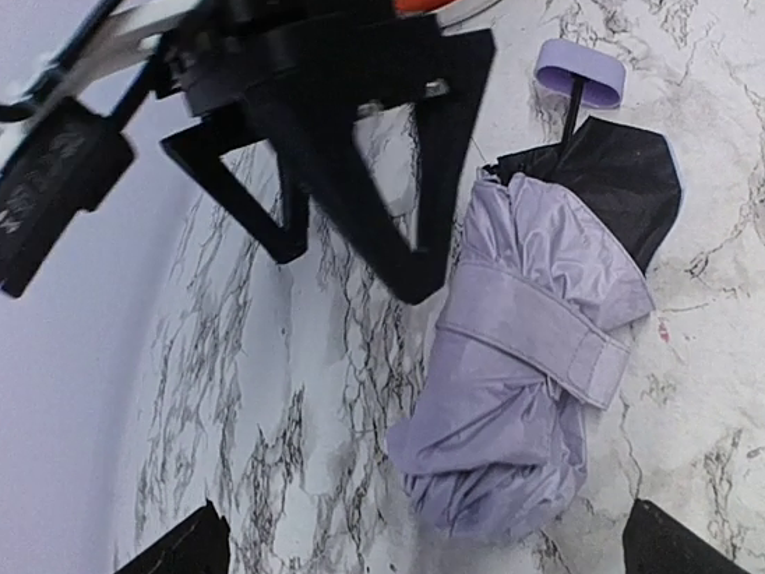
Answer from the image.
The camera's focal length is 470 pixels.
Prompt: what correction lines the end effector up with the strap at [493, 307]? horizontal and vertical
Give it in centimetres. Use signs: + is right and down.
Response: [2.6, -0.9]

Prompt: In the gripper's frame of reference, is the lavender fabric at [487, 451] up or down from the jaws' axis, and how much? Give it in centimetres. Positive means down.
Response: 2.6

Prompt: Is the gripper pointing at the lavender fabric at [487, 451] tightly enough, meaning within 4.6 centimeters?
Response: yes

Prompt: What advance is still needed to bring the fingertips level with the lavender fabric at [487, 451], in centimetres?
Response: 5.5

